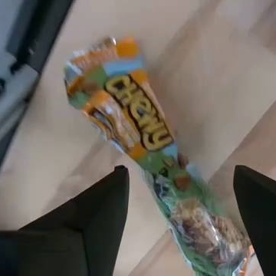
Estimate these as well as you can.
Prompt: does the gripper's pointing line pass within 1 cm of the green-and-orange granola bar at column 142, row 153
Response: no

